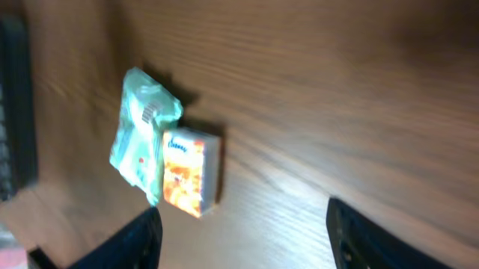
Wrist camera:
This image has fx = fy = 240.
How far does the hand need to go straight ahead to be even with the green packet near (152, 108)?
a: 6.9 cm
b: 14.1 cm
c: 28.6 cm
b
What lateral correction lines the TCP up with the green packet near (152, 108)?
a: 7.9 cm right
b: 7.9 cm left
b
